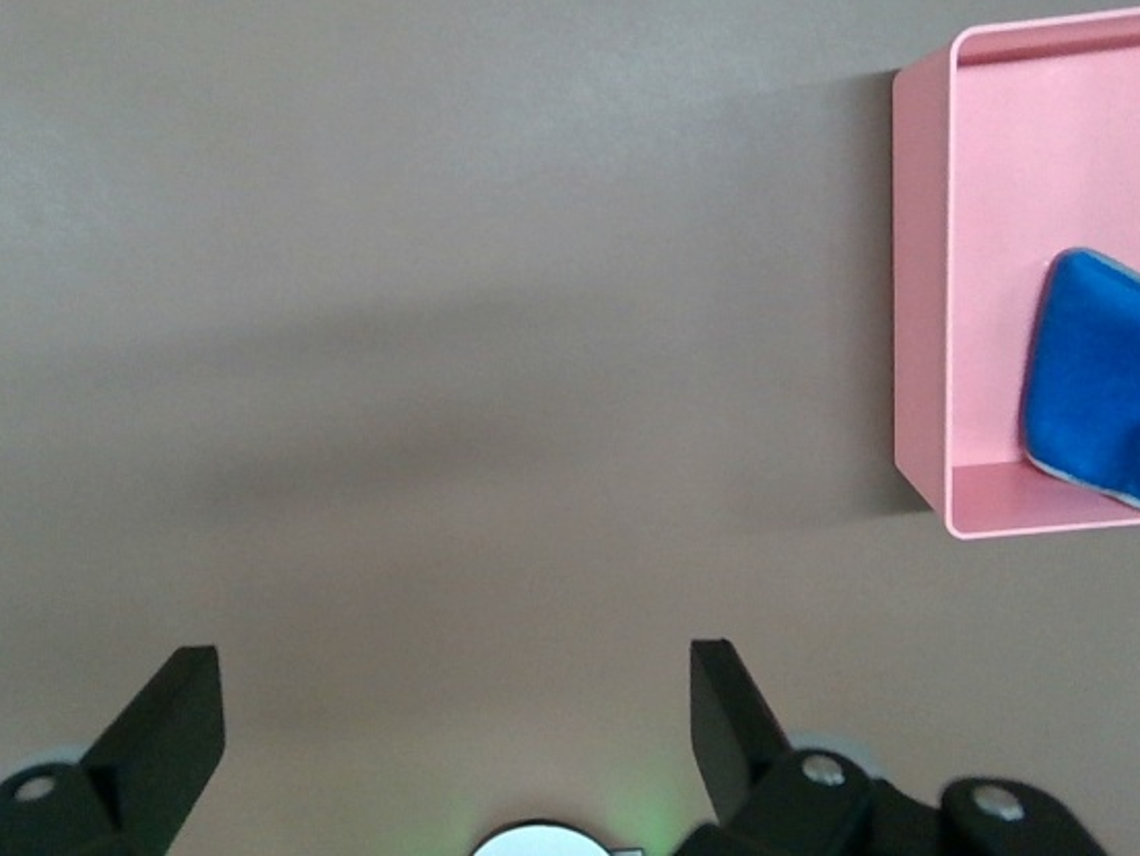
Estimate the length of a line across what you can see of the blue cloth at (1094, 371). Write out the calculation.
Real span ≈ 16.8 cm
Edges: (1094, 252), (1094, 487)
Span in the image = 487 - 252 = 235 px
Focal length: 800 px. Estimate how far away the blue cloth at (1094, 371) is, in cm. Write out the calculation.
Depth = focal length * real span / span in the image = 800 * 16.8 / 235 = 57.2 cm
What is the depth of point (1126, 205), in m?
0.572
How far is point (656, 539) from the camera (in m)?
0.644
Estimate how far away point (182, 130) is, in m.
0.583
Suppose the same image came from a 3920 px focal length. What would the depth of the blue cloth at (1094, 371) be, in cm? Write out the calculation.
Depth = focal length * real span / span in the image = 3920 * 16.8 / 235 = 280.2 cm
